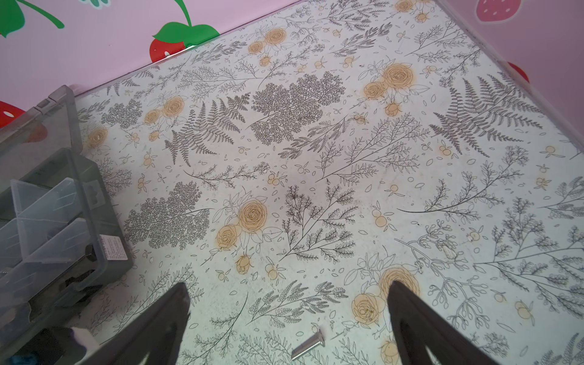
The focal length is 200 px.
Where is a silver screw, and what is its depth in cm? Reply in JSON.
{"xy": [307, 344], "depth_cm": 21.3}
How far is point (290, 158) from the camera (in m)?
0.287
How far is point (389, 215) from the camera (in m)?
0.241
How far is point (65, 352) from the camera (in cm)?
15.4
